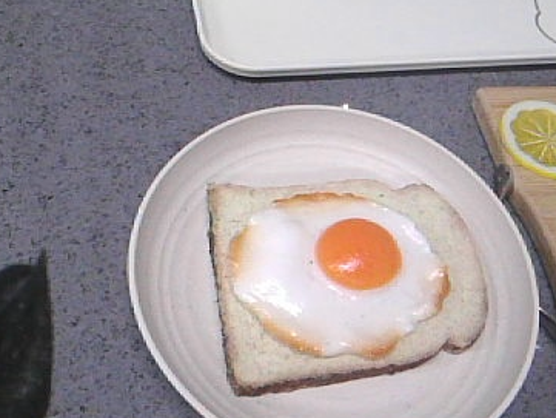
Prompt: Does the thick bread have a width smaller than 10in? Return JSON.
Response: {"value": true}

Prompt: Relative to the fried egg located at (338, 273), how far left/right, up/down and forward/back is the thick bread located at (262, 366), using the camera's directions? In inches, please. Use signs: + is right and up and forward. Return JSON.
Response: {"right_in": -1.4, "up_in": -1.4, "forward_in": -1.0}

